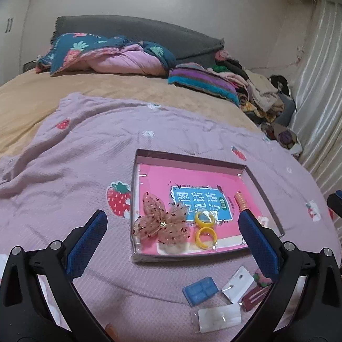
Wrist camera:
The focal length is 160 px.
> Given the sheer red-dotted bow at (161,224) and the surface at (114,90), return the one farther from the camera.
1) the sheer red-dotted bow at (161,224)
2) the surface at (114,90)
2
> Along the viewing direction, how far away is the surface at (150,285)?
1) 50.6 cm
2) 30.5 cm
3) 18.4 cm
3
> Say which is more distant from the camera: the surface at (167,100) or the surface at (218,259).
1) the surface at (218,259)
2) the surface at (167,100)
2
> How far into the scene is the surface at (207,297), counting from the camera?
1) 17.0 cm
2) 4.4 cm
3) 7.0 cm
4) 10.9 cm
1
> Find the distance between the surface at (164,67) and the camera.
1) 64.5 cm
2) 108.5 cm
2
> Find the depth of the surface at (94,185).
1) 6.3 cm
2) 13.2 cm
3) 27.6 cm
4) 3.0 cm
3
> If you measured straight from the surface at (167,100) to the sheer red-dotted bow at (161,224) with a ruler, what would you get?
1) 21.2 cm
2) 121.2 cm
3) 67.8 cm
4) 37.9 cm
3
